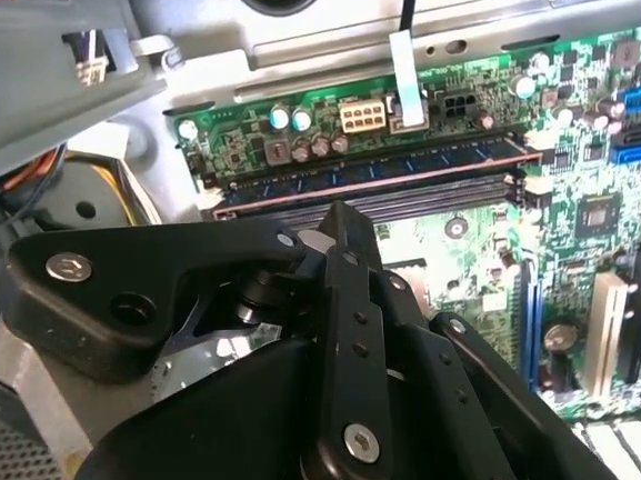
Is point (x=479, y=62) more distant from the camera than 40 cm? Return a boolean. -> False
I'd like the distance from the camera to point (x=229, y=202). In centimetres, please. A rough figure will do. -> 19 cm.
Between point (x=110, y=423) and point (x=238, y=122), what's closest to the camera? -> Point (x=110, y=423).
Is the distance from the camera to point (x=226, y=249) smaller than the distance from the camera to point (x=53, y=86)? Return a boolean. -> True
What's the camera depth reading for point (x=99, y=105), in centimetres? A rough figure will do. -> 14 cm.
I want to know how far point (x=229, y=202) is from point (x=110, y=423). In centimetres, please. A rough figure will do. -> 13 cm.
